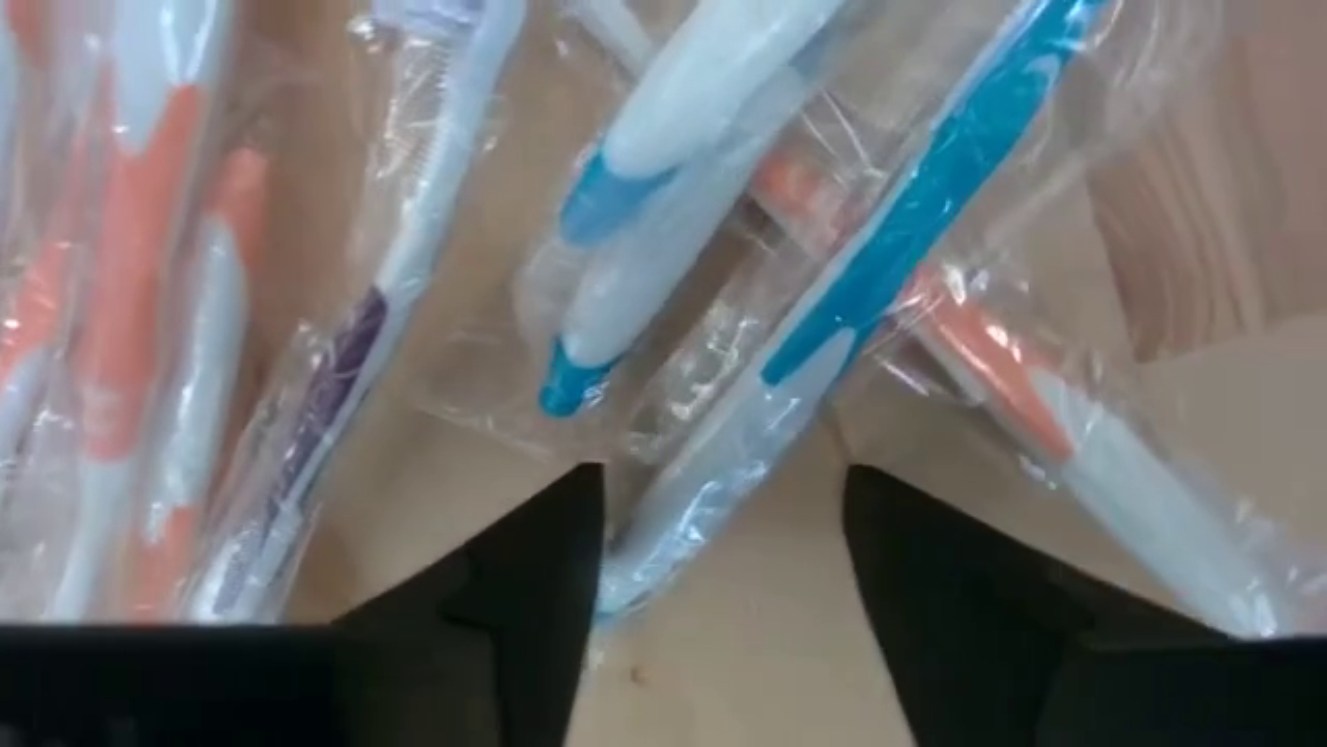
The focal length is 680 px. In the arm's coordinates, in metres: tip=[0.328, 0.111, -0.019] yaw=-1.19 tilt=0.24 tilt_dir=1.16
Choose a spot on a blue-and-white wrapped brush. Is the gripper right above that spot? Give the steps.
Blue-and-white wrapped brush: pixel (830, 333)
Where the gripper would land: (727, 490)
Error right in the image ≈ 0.013 m
Error up in the image ≈ 0.028 m
Image right, in the arm's axes = (cos(yaw), sin(yaw)) = (cos(-1.19), sin(-1.19)) = (0.372, -0.928)
Image up, in the arm's axes = (-sin(yaw), cos(yaw)) = (0.928, 0.372)
Move = error right × image right + error up × image up = 0.013 × (0.372, -0.928) + 0.028 × (0.928, 0.372) = (0.031, -0.002) m
Target = tip + move = (0.328, 0.111) + (0.031, -0.002) = (0.359, 0.109) m
Distance to move = √(0.031² + (-0.002)²) = 0.031 m
Lined up (within 0.02 m)? 0.031 ≥ 0.02, so no
